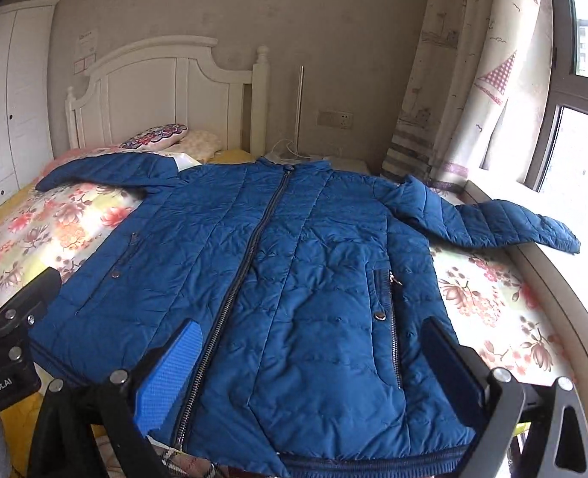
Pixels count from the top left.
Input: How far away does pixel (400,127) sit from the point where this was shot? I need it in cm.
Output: 94.0 cm
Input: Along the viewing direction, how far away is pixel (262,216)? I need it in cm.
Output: 42.1 cm
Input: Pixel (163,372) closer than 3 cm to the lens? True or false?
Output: false
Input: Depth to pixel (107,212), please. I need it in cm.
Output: 43.5 cm
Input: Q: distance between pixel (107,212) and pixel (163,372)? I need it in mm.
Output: 501 mm
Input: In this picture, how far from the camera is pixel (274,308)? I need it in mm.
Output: 257 mm
